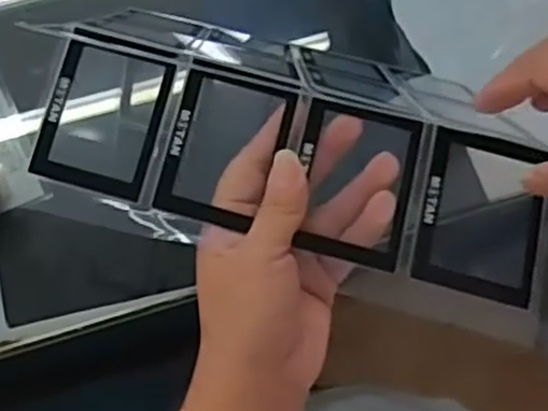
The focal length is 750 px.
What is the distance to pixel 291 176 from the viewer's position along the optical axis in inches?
15.49

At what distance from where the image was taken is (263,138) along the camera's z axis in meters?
0.414

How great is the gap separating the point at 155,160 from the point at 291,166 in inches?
2.78

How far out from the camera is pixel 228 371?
1.171 ft

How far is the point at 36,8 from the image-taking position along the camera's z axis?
575mm

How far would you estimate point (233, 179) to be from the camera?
1.329 ft

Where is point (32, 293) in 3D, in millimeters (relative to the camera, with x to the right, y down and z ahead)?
(-177, 64, 540)

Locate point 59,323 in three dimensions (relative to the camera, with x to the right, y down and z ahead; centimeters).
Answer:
(-15.5, 8.5, 53.7)

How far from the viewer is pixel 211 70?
1.347ft

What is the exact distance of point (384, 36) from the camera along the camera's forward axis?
628 mm

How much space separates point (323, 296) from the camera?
41.5cm

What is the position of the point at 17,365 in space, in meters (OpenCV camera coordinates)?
(-0.270, 0.168, 0.778)

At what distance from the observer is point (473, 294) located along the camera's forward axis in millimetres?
410
